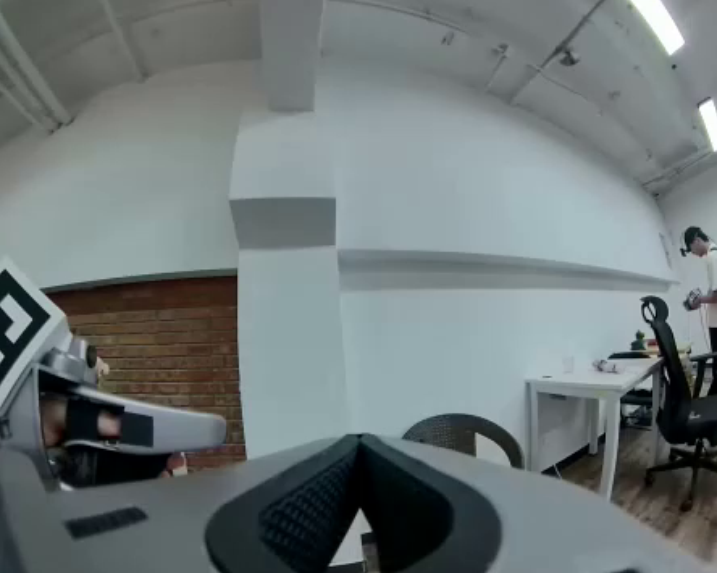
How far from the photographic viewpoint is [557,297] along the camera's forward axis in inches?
60.54

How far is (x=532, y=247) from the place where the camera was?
1.37m

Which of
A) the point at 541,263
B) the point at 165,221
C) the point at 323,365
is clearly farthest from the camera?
the point at 541,263

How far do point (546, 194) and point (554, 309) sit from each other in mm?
876

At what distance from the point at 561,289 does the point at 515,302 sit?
0.56m

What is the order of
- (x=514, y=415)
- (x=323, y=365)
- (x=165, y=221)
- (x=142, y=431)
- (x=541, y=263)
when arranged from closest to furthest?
(x=142, y=431) → (x=323, y=365) → (x=165, y=221) → (x=514, y=415) → (x=541, y=263)

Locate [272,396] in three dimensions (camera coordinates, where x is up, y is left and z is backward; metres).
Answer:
(-0.422, 0.339, -0.857)

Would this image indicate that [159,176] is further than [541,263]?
No

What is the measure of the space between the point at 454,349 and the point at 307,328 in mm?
810

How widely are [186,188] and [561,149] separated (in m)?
3.09

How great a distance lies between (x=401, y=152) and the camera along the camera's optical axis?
1346 mm

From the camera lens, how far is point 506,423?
119.3cm

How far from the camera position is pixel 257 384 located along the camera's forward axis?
0.86 m

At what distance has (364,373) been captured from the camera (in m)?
1.12

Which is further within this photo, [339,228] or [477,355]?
[477,355]

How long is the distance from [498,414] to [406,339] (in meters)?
0.75

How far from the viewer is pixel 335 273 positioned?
1040 millimetres

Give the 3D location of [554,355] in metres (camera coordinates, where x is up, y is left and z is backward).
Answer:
(-0.451, -1.381, -1.396)

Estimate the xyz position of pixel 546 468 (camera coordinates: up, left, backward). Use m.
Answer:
(-1.216, -1.317, -1.152)

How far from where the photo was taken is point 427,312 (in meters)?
1.28

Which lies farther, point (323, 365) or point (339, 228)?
point (339, 228)

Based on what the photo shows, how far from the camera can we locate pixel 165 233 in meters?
0.99

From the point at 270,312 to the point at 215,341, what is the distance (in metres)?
0.39
